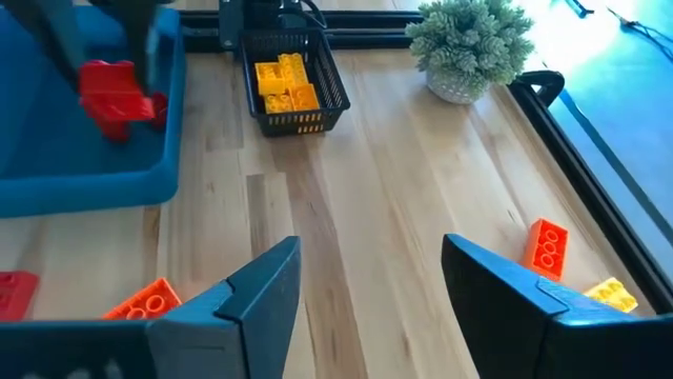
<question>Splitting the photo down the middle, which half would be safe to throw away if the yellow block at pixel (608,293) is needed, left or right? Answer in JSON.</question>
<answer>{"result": "left"}</answer>
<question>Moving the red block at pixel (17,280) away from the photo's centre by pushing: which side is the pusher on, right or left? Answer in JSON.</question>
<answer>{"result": "right"}</answer>
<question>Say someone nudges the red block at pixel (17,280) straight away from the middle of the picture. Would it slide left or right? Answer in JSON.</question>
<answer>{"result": "left"}</answer>
